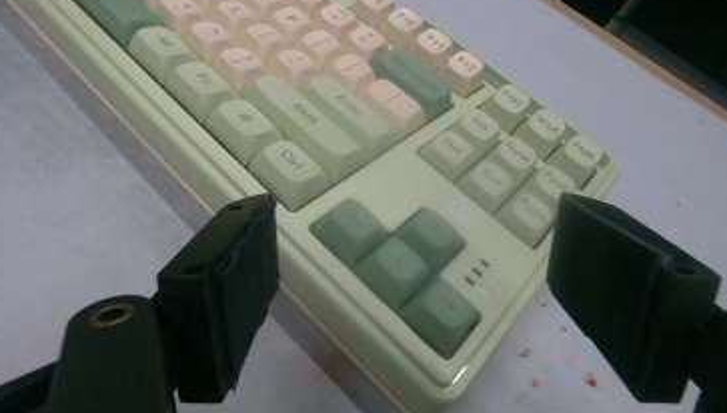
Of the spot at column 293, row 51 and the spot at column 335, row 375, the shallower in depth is the spot at column 335, row 375.
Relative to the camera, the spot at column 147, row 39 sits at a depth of 0.161 m.
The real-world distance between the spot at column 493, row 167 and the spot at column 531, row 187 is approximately 0.017 m.
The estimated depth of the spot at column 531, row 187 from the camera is 0.167 m.
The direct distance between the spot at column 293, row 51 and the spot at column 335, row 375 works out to 0.126 m.
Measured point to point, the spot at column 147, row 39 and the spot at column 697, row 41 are 1.650 m apart.
